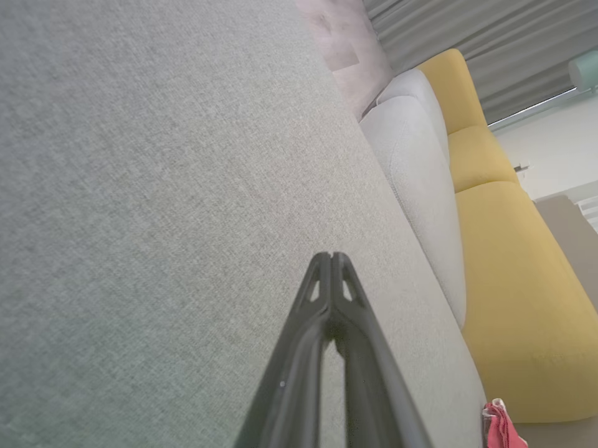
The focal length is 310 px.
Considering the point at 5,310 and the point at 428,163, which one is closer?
the point at 5,310

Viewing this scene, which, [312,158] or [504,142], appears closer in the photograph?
[312,158]

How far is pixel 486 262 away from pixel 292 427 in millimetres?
1204

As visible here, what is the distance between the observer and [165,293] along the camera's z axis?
5.69 inches

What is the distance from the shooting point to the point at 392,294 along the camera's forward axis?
0.31 m

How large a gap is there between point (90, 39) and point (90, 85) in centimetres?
2.4

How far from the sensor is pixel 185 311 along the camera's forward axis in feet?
0.49

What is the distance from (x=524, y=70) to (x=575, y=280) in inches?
119.78

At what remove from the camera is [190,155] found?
0.17 meters

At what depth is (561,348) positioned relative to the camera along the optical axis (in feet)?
2.20

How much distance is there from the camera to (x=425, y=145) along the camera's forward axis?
3.329 feet

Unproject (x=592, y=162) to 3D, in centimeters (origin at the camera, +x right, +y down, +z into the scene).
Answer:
(179.3, -38.7, 166.6)

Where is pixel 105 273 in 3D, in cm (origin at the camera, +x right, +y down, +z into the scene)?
(-7.9, 2.0, 13.1)

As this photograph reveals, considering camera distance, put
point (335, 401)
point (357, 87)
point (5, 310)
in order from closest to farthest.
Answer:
point (5, 310) → point (335, 401) → point (357, 87)

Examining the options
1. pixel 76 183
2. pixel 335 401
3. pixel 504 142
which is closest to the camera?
pixel 76 183

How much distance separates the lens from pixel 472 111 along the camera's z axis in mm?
2466

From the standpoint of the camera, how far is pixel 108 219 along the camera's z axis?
135 mm

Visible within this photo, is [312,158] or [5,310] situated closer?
[5,310]

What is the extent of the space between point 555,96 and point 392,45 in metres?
1.78

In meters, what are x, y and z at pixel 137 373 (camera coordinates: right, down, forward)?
(-0.068, 0.063, 0.131)

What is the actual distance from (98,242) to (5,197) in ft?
0.11

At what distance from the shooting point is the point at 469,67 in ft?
10.02

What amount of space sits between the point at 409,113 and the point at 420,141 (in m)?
0.22
